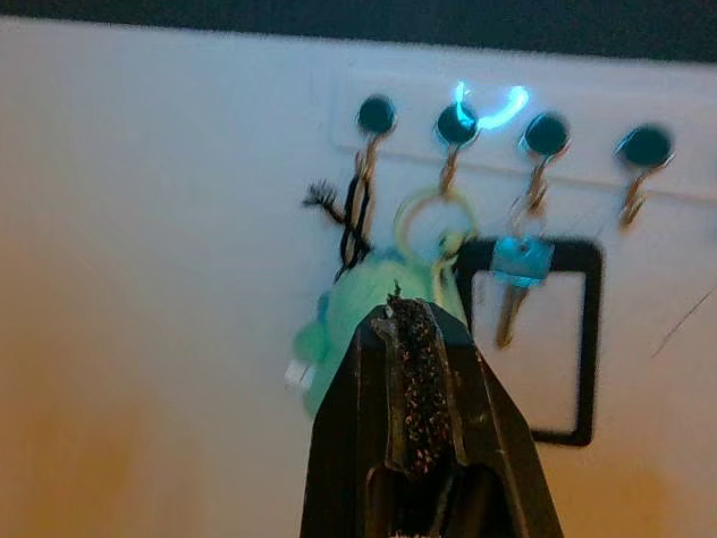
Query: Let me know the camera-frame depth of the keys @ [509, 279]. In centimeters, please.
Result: The camera is 18.9 cm from the keys @ [509, 279].
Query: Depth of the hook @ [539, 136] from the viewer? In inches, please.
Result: Looks like 7.3 in.
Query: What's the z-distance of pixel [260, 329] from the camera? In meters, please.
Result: Pixel [260, 329] sits about 0.234 m away.
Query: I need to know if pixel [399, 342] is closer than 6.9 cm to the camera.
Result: No.
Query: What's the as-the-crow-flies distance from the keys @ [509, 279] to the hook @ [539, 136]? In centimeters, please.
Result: Looks like 6.0 cm.
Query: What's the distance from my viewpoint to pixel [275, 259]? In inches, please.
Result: Maybe 9.0 in.
